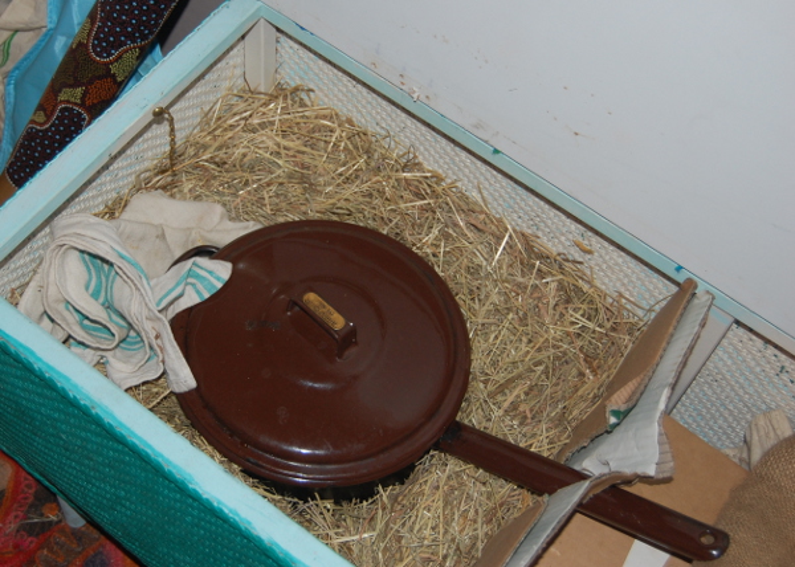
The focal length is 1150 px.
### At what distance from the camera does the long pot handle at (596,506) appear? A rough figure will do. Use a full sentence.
The distance from the camera to the long pot handle at (596,506) comes out to 87 centimetres.

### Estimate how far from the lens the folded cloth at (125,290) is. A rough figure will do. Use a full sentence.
Looking through the camera, the folded cloth at (125,290) is about 91 centimetres away.

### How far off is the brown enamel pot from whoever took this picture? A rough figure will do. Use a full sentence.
The scene depth at the brown enamel pot is 89 centimetres.

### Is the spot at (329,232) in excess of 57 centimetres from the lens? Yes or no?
yes

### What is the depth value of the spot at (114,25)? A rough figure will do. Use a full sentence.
The camera sees the spot at (114,25) at a depth of 99 centimetres.

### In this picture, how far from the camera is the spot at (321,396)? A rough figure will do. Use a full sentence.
The spot at (321,396) lies at roughly 88 centimetres from the camera.

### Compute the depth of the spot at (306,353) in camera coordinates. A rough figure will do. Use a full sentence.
The z-distance from the camera to the spot at (306,353) is 89 centimetres.

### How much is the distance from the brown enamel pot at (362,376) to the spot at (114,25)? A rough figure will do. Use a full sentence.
The actual distance between the brown enamel pot at (362,376) and the spot at (114,25) is close to 38 centimetres.

